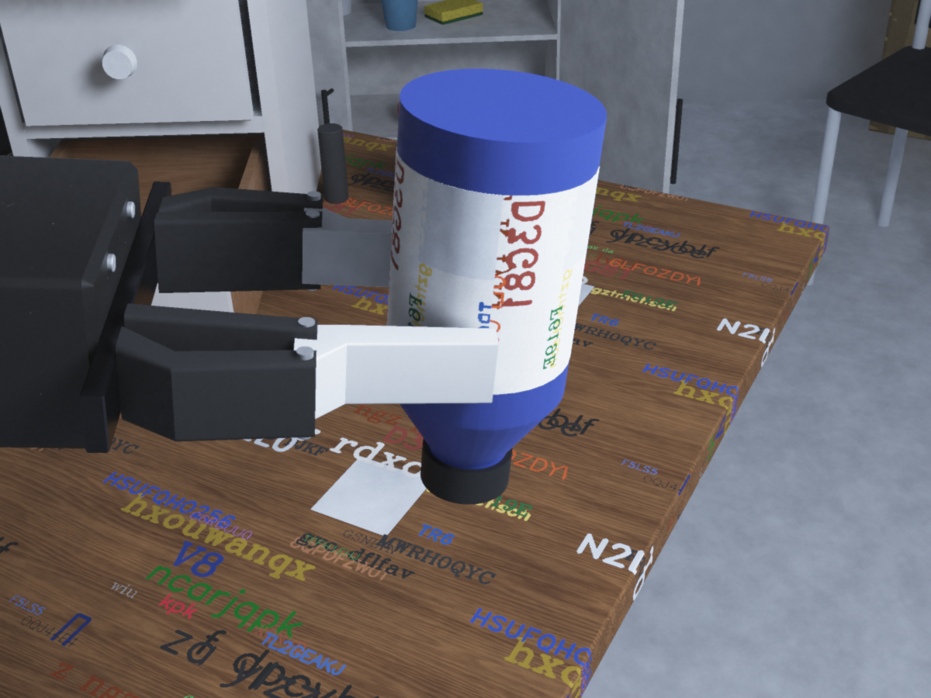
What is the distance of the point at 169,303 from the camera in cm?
87.5

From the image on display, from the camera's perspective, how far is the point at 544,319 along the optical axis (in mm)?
331

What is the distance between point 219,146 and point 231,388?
0.815 m

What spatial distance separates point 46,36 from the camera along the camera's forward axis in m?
0.948

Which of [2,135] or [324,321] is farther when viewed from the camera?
[2,135]

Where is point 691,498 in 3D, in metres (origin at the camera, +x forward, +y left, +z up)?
(2.080, -0.408, -0.269)

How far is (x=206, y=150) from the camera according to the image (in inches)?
42.21

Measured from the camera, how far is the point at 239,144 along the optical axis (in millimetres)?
1070

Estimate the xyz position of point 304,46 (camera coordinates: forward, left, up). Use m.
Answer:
(1.170, 0.163, 0.307)

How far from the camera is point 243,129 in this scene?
100.8 centimetres

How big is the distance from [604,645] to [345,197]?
2.063ft

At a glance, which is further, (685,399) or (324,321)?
(324,321)

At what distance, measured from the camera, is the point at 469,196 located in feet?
1.003

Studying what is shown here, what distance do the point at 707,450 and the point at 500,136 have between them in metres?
0.606

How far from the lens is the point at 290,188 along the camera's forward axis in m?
1.052

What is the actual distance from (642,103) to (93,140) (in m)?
1.251

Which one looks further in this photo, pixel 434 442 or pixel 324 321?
pixel 324 321
